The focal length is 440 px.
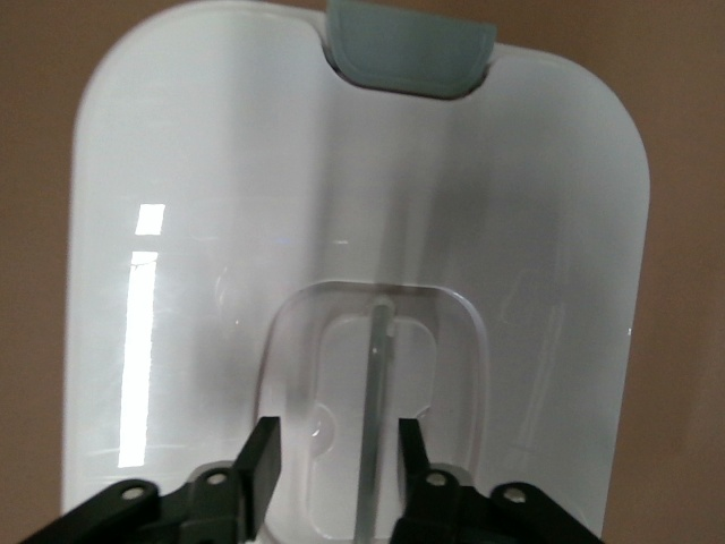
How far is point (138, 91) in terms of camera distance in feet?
0.498

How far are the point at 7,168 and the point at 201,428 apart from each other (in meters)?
0.115

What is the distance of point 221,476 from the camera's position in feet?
0.383

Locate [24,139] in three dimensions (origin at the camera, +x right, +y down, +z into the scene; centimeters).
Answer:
(-11.7, -4.7, 14.9)

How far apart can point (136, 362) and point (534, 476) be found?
173mm

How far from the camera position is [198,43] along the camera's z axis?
153mm

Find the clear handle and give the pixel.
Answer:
(377, 385)

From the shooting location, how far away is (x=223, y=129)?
157 millimetres

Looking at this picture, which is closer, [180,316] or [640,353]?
[180,316]

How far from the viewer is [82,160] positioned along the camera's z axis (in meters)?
0.152

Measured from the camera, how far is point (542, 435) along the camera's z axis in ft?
0.631

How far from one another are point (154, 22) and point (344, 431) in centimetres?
16.6

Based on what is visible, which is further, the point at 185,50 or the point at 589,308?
the point at 589,308

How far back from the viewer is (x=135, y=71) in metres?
0.151

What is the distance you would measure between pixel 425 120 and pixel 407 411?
0.116 m

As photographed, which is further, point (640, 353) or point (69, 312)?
point (640, 353)

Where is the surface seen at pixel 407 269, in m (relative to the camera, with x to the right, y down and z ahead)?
(0.016, -0.003, 0.174)

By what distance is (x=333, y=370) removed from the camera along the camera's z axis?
0.571 ft
